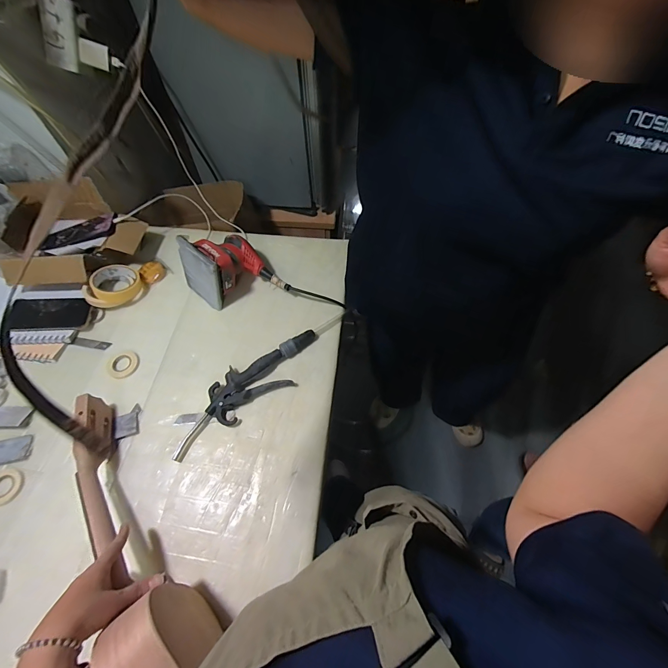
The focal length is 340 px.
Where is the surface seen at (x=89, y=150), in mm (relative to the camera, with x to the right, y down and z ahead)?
(-178, -134, 247)

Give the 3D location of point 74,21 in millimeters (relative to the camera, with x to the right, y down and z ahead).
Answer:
(-456, -549, 596)

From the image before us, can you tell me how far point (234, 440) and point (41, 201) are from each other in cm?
69.3

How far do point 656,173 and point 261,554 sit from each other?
0.657 metres

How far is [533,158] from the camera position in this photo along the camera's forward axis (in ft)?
1.071

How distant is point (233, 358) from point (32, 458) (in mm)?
362

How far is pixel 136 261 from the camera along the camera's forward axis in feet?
2.691

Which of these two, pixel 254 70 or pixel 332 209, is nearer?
pixel 254 70

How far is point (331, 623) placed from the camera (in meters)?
0.199

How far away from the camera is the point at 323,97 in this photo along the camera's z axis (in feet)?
2.527

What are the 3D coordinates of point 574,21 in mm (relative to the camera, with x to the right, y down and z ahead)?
(200, -259, 282)

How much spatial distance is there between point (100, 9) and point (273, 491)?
2.949ft

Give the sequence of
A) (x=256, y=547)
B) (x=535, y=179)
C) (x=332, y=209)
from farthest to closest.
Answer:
(x=332, y=209) → (x=256, y=547) → (x=535, y=179)

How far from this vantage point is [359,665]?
0.173 m

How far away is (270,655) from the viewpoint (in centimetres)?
19.9

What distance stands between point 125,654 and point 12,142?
87.2cm

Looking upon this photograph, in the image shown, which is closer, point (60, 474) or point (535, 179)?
point (535, 179)

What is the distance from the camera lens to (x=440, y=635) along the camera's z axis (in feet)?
0.548

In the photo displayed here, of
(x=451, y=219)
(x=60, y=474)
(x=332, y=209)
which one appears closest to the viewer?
(x=451, y=219)

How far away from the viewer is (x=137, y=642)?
33.3 cm

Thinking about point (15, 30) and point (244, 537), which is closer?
point (244, 537)

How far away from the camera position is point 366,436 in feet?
4.231
